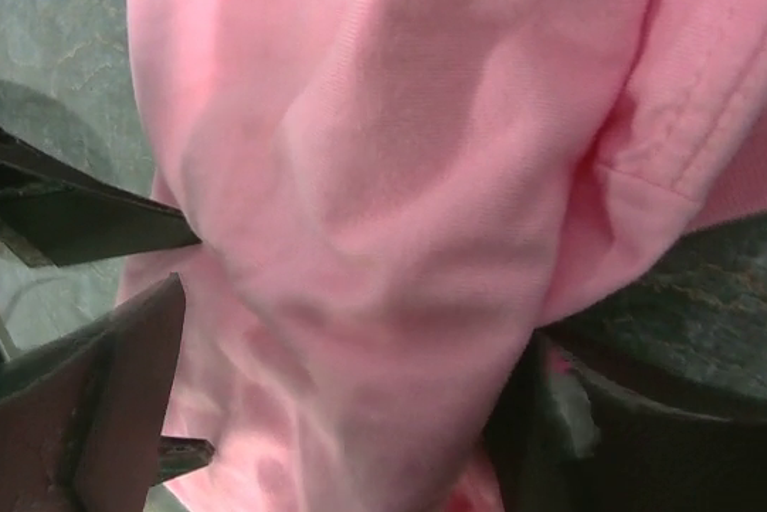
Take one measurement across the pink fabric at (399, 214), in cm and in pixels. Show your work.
Real size ≈ 14.6 cm
Edge pixels: (187, 214), (742, 214)
Size in the image = 742 - 187 = 555 px
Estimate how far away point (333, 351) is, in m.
0.117
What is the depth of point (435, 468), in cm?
10.8
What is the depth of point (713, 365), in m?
0.114
